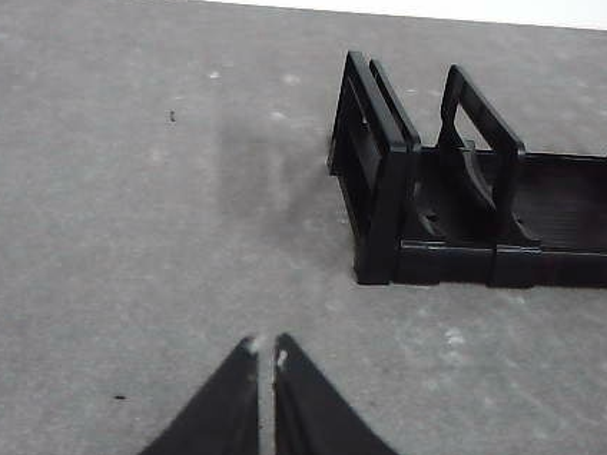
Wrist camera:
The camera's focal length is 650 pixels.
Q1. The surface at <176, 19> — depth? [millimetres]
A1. Around 631 mm

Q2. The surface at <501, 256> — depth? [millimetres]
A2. Around 334 mm

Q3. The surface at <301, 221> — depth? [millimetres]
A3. Around 369 mm

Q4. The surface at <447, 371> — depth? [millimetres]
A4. Around 289 mm

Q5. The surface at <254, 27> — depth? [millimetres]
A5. Around 637 mm

